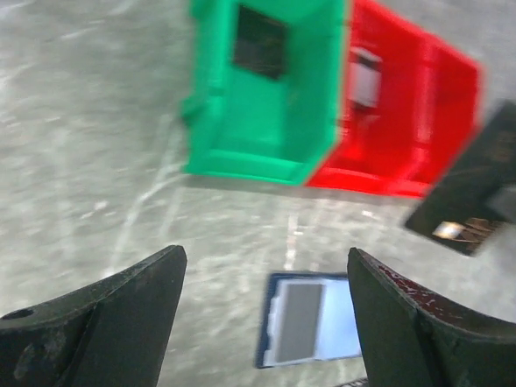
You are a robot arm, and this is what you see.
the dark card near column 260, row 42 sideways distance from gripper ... 2.3cm to the left
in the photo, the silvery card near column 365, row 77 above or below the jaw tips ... above
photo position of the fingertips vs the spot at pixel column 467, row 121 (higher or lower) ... lower
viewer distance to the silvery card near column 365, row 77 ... 39.9cm
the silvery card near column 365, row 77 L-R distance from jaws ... 9.5cm to the right
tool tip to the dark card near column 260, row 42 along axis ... 26.3cm
